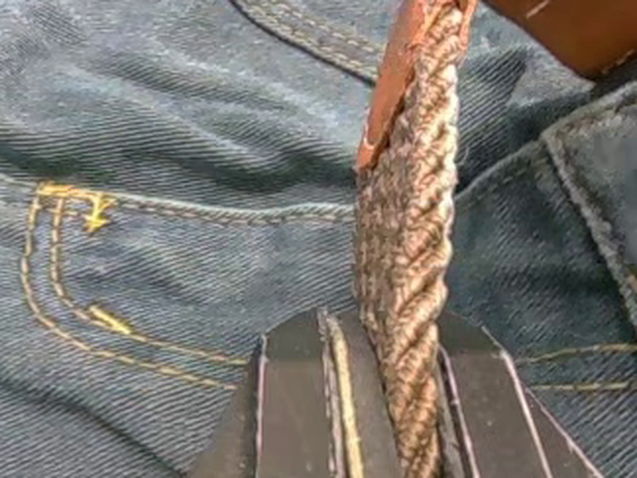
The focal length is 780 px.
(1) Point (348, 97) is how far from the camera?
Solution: It's roughly 7.7in from the lens.
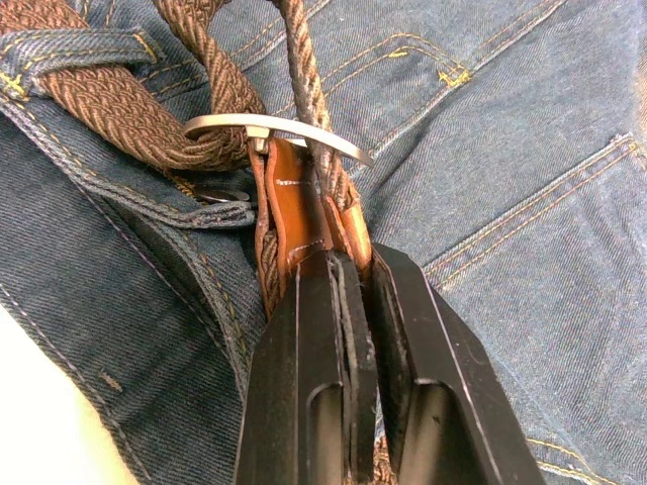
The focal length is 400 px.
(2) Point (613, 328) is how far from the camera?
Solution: It's roughly 7.0in from the lens.
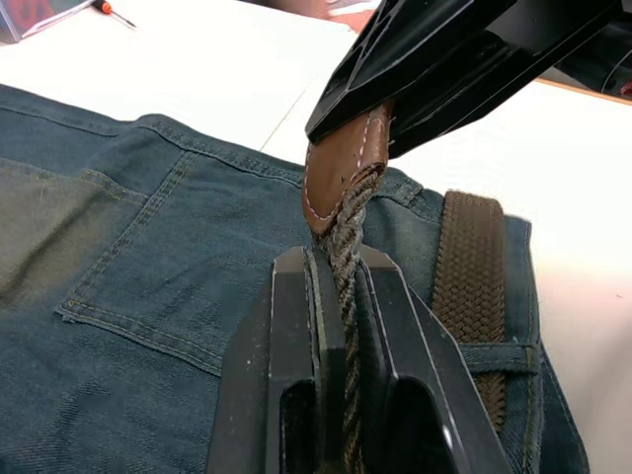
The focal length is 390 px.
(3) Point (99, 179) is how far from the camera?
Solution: It's roughly 11.2in from the lens.
